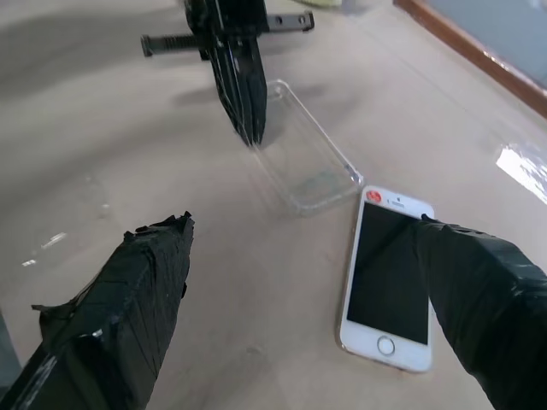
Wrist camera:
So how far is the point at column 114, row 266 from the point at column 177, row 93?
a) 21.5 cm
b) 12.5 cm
a
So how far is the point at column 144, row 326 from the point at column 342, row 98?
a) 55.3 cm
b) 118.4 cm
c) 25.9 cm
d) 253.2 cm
c
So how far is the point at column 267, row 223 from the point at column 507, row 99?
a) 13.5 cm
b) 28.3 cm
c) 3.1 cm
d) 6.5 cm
b
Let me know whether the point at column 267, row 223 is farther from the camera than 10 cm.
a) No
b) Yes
b
